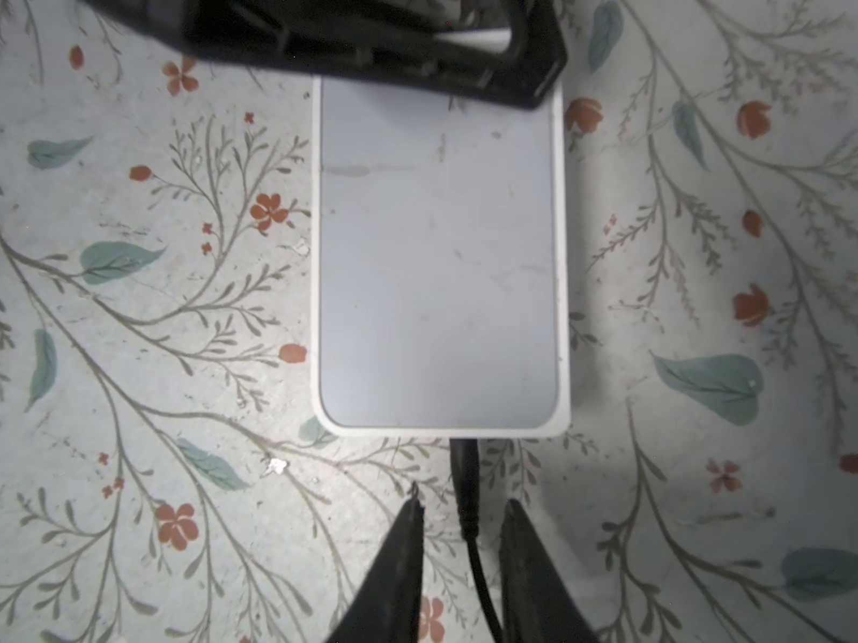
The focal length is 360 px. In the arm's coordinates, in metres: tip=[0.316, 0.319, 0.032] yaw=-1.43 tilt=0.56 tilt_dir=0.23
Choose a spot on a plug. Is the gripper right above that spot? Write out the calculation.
Plug: pixel (464, 462)
Spot straight below the gripper: (460, 499)
Error right in the picture: about 0.002 m
Error up in the picture: about 0.011 m
Picture right, in the arm's axes = (cos(yaw), sin(yaw)) = (cos(-1.43), sin(-1.43)) = (0.140, -0.990)
Picture up, in the arm's axes = (-sin(yaw), cos(yaw)) = (0.990, 0.140)
Move = error right * picture right + error up * picture up = 0.002 * (0.140, -0.990) + 0.011 * (0.990, 0.140) = (0.011, 0.000) m
New position = tip + move = (0.316, 0.319) + (0.011, 0.000) = (0.327, 0.319) m
Length of the move = sqrt(0.011^2 + 0.000^2) = 0.011 m
Lined up (within 0.02 m)? 0.011 < 0.02, so yes
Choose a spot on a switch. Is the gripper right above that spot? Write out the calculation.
Switch: pixel (439, 267)
Spot straight below the gripper: (460, 499)
Error right in the picture: about -0.004 m
Error up in the picture: about 0.063 m
Picture right, in the arm's axes = (cos(yaw), sin(yaw)) = (cos(-1.43), sin(-1.43)) = (0.140, -0.990)
Picture up, in the arm's axes = (-sin(yaw), cos(yaw)) = (0.990, 0.140)
Move = error right * picture right + error up * picture up = -0.004 * (0.140, -0.990) + 0.063 * (0.990, 0.140) = (0.062, 0.013) m
New position = tip + move = (0.316, 0.319) + (0.062, 0.013) = (0.378, 0.332) m
Length of the move = sqrt(0.062^2 + 0.013^2) = 0.063 m
Lined up (within 0.02 m)? 0.063 >= 0.02, so no
